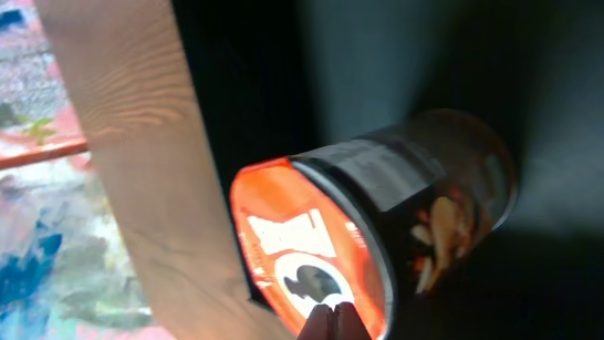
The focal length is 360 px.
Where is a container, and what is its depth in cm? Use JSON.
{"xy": [365, 214], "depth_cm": 9.8}
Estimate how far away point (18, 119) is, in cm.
85.6
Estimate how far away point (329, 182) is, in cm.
10.0
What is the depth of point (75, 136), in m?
0.935
